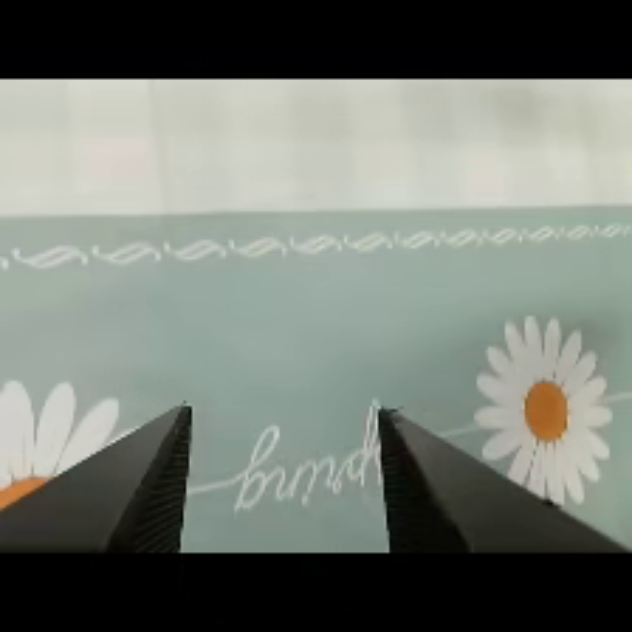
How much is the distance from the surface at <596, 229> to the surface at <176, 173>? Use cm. ~30.8 cm
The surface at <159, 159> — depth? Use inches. I'd say 13.2 in.
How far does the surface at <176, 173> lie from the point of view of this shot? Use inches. Its depth is about 13.4 in.
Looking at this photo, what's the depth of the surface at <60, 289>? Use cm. It's roughly 30.8 cm from the lens.
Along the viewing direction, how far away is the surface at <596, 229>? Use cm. About 48.1 cm.
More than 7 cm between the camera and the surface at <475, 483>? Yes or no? yes
